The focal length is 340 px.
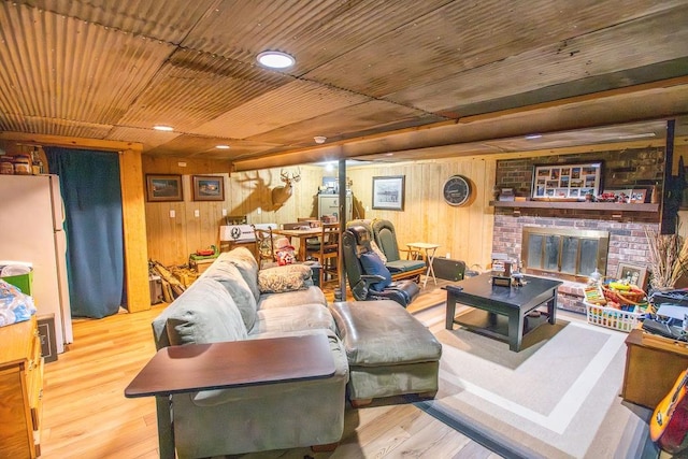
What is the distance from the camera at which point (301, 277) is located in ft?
11.7

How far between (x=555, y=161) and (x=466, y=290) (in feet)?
8.08

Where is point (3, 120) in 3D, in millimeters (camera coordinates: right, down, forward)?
(-2748, -877, 2738)

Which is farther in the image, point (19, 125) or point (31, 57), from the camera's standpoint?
point (19, 125)

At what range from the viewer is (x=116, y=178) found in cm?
404

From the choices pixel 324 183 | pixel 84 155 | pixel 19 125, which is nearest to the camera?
pixel 19 125

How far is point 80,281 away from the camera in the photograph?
3.90m

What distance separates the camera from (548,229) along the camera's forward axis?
15.4ft

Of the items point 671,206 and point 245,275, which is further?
point 245,275

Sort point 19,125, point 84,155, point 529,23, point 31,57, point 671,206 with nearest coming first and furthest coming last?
point 529,23 < point 31,57 < point 671,206 < point 19,125 < point 84,155

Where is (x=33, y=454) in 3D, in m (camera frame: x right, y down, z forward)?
(-1.71, 1.24, 1.87)

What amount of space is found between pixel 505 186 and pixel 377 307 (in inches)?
129

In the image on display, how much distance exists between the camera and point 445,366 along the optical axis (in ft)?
9.53

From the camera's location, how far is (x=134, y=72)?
1649 mm

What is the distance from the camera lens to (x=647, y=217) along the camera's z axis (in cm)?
391

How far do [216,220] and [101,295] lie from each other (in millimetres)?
2268

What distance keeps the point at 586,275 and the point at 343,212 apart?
130 inches

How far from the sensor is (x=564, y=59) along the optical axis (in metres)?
1.50

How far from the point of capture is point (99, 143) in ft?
12.5

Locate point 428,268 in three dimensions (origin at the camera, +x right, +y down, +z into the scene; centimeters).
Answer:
(142, 65, 571)

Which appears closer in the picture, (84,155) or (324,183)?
(84,155)

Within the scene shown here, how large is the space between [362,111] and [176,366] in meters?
1.94

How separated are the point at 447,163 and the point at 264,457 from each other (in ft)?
16.4
